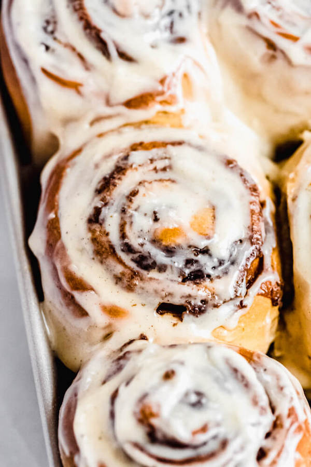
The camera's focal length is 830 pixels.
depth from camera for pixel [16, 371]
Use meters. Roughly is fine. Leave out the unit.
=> 0.32
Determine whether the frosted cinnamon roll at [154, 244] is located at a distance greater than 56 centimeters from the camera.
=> No.
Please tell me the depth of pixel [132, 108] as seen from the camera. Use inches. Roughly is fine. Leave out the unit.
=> 13
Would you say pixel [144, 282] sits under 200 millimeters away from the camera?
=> No.
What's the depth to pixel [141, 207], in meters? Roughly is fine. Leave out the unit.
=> 0.30
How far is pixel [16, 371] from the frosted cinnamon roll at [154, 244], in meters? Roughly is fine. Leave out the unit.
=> 0.08
